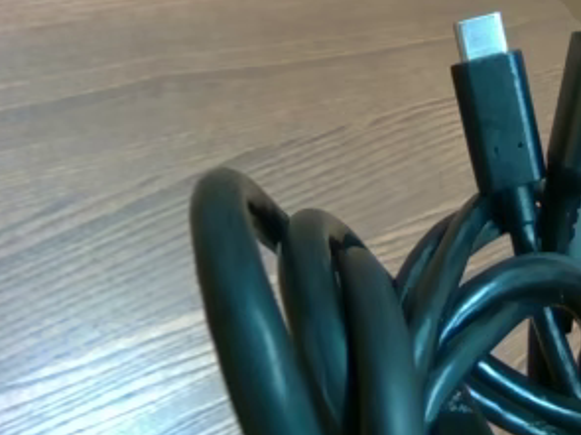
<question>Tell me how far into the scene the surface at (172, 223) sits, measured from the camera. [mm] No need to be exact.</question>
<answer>543 mm</answer>
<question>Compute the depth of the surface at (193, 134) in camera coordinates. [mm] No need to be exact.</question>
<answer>593 mm</answer>
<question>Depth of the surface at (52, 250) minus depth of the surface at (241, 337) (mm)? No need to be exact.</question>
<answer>434 mm</answer>
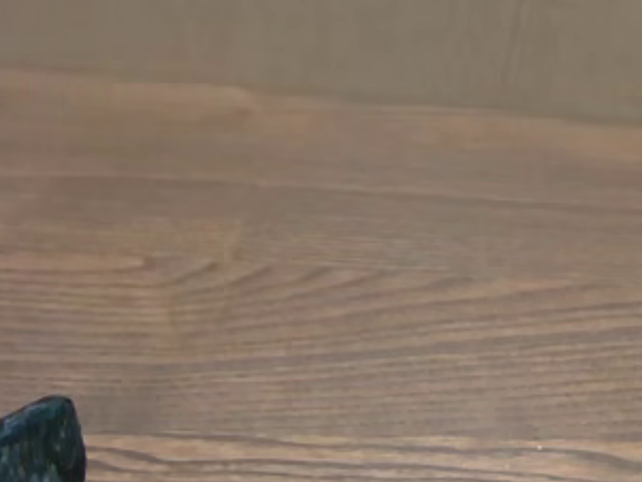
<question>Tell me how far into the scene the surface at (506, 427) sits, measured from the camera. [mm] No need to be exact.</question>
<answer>312 mm</answer>
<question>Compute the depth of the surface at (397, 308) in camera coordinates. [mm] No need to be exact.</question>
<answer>378 mm</answer>
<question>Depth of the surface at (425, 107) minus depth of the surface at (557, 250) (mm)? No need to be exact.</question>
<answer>173 mm</answer>
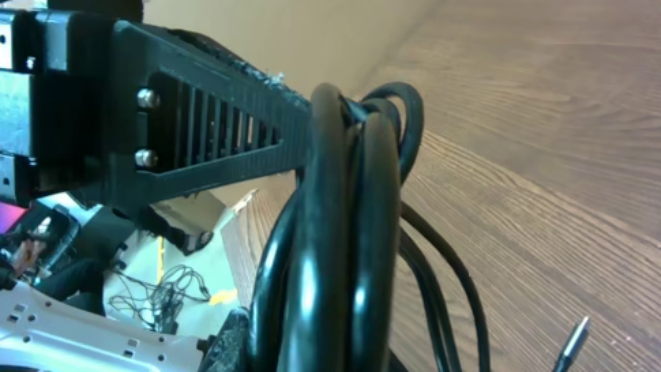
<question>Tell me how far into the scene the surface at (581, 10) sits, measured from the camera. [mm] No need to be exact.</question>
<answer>664 mm</answer>
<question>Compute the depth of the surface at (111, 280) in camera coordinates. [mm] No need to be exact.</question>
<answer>3440 mm</answer>
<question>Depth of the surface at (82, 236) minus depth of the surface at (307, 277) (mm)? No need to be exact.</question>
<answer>3300 mm</answer>
